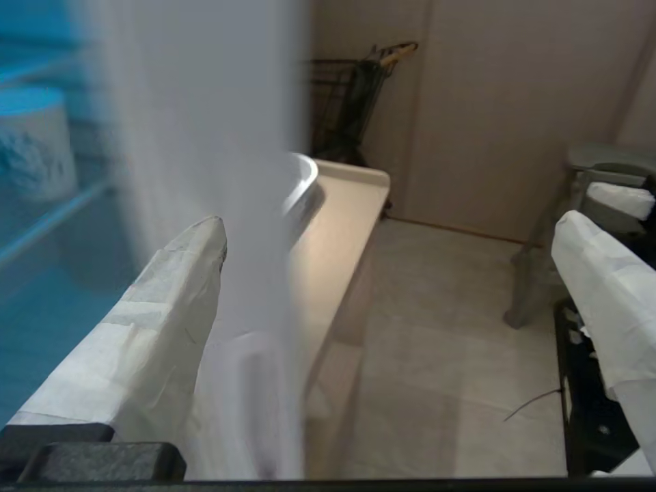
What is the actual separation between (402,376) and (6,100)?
150.9cm

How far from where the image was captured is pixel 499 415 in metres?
1.604

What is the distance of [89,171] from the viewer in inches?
20.40

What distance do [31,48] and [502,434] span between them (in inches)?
64.90

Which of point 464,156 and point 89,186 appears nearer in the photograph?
point 89,186

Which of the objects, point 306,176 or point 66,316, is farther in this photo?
point 306,176

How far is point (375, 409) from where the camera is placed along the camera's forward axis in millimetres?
1494

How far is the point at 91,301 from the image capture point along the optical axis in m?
0.552

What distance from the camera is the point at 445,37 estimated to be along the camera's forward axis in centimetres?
174.9

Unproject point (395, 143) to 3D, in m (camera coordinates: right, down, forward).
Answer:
(0.296, -0.453, 1.960)

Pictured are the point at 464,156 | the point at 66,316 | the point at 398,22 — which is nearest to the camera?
the point at 66,316

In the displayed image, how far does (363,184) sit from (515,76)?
1217 millimetres

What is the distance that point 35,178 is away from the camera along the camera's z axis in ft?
1.383

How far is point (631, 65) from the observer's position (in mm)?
1573

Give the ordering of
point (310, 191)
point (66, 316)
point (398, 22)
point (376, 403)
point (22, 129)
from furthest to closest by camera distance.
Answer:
point (398, 22)
point (376, 403)
point (310, 191)
point (66, 316)
point (22, 129)

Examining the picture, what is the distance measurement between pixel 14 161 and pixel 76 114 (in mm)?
96

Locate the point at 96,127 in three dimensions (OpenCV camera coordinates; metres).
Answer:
(-0.246, -0.126, 0.490)

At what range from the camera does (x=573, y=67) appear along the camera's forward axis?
1672 millimetres

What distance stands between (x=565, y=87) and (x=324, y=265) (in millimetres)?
1514

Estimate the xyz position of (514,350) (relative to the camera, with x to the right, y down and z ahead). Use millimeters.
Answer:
(799, 449, 1866)

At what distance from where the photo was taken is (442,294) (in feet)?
6.676

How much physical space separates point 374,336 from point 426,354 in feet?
0.751

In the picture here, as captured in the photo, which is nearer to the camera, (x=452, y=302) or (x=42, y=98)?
(x=42, y=98)
